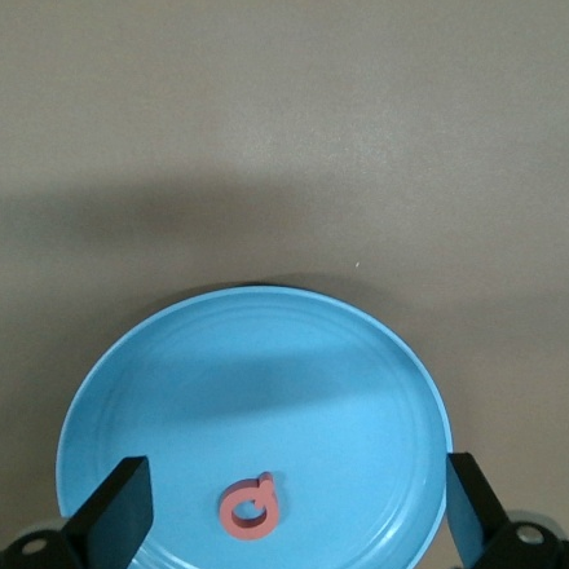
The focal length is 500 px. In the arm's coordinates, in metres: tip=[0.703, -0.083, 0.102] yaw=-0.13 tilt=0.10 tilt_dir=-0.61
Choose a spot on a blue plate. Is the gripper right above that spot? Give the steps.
Blue plate: at (242, 383)
Where the gripper would land: (292, 362)
Offset right in the image ≈ -0.026 m
Offset up in the image ≈ -0.010 m
Image right, in the arm's axes = (cos(yaw), sin(yaw)) = (cos(-0.13), sin(-0.13)) = (0.992, -0.130)
Image up, in the arm's axes = (-sin(yaw), cos(yaw)) = (0.130, 0.992)
Move = offset right × image right + offset up × image up = -0.026 × (0.992, -0.130) + (-0.010) × (0.130, 0.992) = (-0.027, -0.007) m
Target = tip + move = (0.703, -0.083) + (-0.027, -0.007) = (0.676, -0.090) m
Length of the move = √((-0.027)² + (-0.007)²) = 0.028 m
Lined up (within 0.02 m)? 0.028 ≥ 0.02, so no
